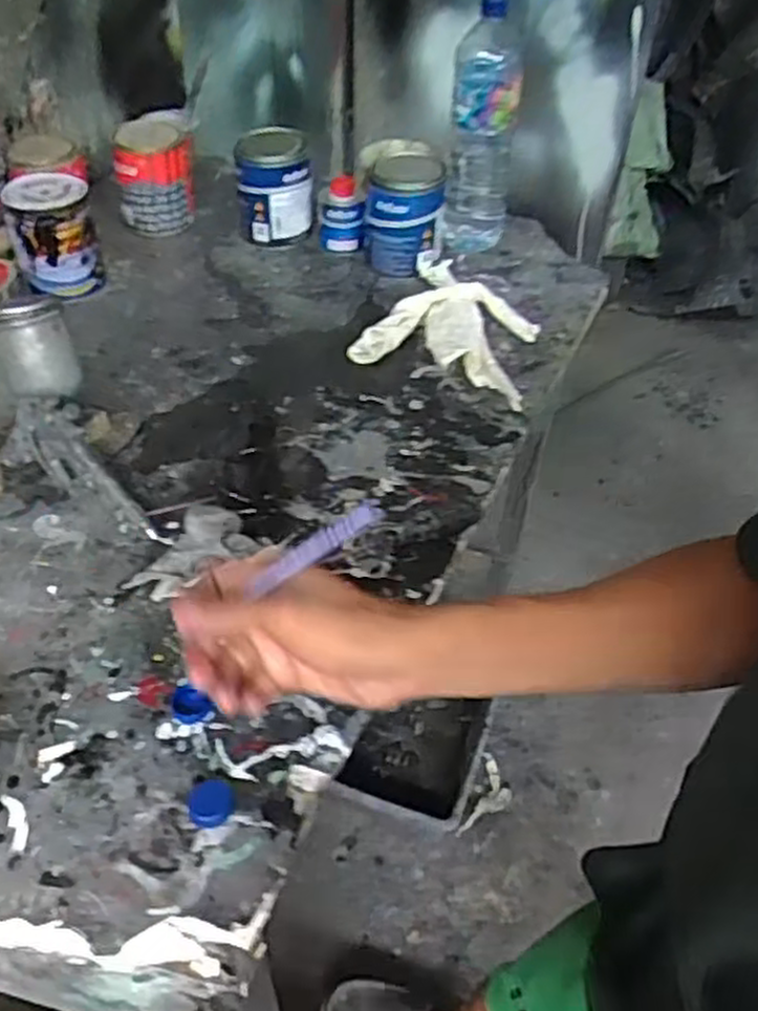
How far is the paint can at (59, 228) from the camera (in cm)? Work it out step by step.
Edges: (41, 171), (66, 300)
Actual size ≈ 17.7 cm
Size in pixels = √((66 - 41)² + (300 - 171)²) = 131 px
Focal length ≈ 810 px
Distance = focal length · actual size / size in pixels = 810 · 17.7 / 131 = 109.4 cm
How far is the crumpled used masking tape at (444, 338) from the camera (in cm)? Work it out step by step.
Edges: (345, 352), (522, 405)
Actual size ≈ 23.5 cm
Size in pixels = √((522 - 345)² + (405 - 352)²) = 185 px
Distance = focal length · actual size / size in pixels = 810 · 23.5 / 185 = 102.9 cm
